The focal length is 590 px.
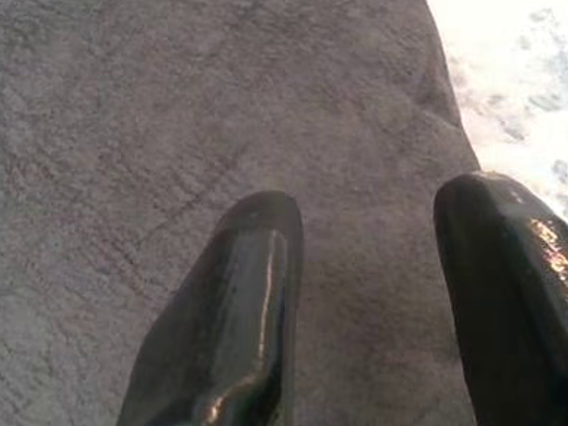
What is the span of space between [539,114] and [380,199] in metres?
0.69

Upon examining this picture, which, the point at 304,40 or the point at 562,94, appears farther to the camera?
the point at 562,94

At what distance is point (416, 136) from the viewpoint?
0.13m

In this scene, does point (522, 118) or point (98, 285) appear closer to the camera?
point (98, 285)

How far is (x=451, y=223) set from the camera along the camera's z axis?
0.292ft

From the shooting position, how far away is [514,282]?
68 millimetres

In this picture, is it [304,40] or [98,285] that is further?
[304,40]

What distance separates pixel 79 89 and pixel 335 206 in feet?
0.20

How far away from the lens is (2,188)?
121 millimetres

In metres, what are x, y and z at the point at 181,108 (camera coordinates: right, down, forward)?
(-0.022, -0.023, 0.129)

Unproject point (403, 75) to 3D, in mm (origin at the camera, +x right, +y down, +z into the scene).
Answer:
(28, -32, 137)

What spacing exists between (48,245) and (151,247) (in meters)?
0.02

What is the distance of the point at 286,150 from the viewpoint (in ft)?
0.42

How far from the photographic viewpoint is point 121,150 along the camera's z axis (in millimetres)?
124

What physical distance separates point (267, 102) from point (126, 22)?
0.04m

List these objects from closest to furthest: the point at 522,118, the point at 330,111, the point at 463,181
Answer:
the point at 463,181
the point at 330,111
the point at 522,118

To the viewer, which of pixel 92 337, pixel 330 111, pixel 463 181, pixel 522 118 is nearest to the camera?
pixel 463 181

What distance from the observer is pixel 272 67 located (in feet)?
0.44

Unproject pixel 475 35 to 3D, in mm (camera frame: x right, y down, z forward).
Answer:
(250, -232, 770)

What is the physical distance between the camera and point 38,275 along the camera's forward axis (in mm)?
115

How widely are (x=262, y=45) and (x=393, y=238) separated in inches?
2.09

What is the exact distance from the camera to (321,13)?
0.457 ft
